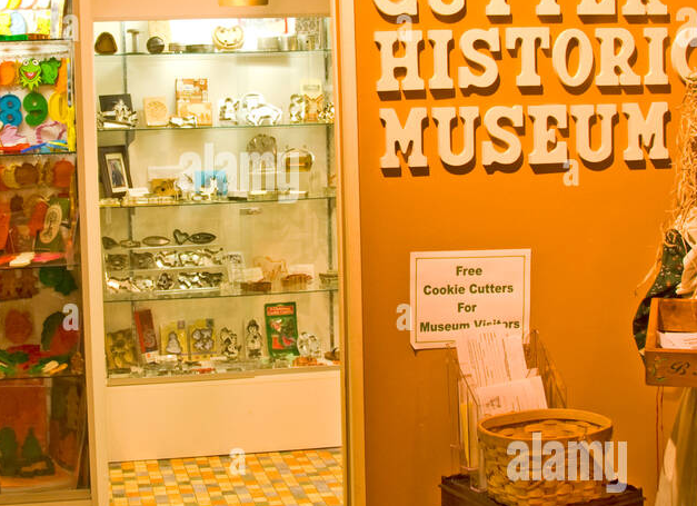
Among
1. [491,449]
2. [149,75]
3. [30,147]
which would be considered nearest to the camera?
[491,449]

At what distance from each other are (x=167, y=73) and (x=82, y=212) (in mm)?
1948

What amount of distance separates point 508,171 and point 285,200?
290 centimetres

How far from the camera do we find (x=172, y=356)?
5527mm

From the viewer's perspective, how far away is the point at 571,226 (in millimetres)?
2791

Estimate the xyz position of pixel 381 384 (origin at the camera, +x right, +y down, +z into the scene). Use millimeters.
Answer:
(85, 346, 2717)

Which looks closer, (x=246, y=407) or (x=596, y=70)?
(x=596, y=70)

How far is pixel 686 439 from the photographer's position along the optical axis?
8.36 ft

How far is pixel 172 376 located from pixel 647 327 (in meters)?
3.35

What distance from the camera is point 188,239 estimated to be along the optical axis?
5.53m

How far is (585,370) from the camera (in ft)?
9.29

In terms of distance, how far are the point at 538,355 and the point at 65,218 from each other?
6.17 ft

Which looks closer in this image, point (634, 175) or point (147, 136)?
point (634, 175)

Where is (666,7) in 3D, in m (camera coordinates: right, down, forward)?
(0.84, -0.66, 2.79)

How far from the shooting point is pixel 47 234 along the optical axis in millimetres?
3719

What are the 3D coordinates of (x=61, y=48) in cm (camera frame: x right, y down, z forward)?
(-107, -77, 369)

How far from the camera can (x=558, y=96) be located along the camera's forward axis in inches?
108

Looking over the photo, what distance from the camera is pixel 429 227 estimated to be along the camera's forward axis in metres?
2.70

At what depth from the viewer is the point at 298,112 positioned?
551 centimetres

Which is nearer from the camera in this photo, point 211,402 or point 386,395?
point 386,395

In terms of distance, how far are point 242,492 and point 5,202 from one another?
1.97 m

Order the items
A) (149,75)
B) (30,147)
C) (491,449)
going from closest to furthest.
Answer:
(491,449) < (30,147) < (149,75)

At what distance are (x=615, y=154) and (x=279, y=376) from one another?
3079mm
